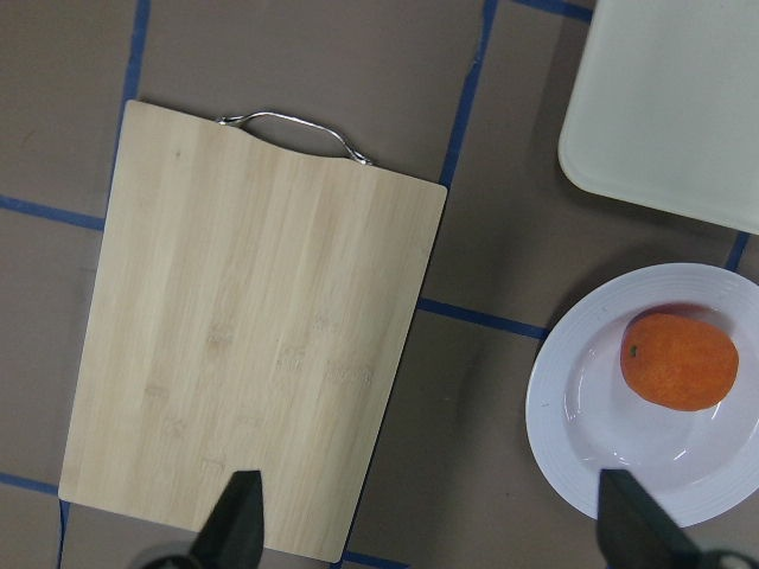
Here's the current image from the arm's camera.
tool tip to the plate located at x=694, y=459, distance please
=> approx 40.4 centimetres
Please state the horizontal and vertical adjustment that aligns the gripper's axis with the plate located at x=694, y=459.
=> 25.2 centimetres right, then 12.1 centimetres down
